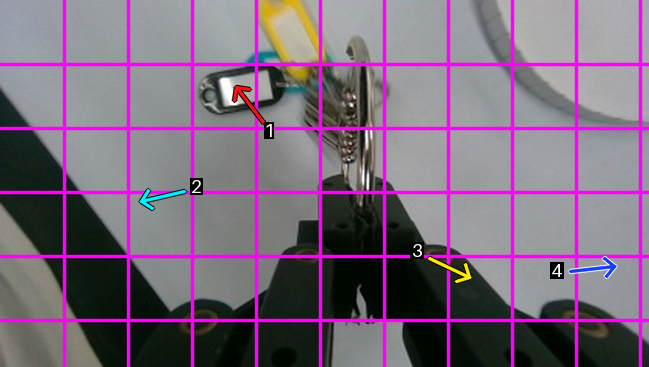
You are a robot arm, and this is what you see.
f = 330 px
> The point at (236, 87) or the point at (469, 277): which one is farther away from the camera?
the point at (236, 87)
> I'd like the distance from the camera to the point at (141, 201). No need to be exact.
approximately 8 in
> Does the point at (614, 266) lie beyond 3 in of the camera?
yes
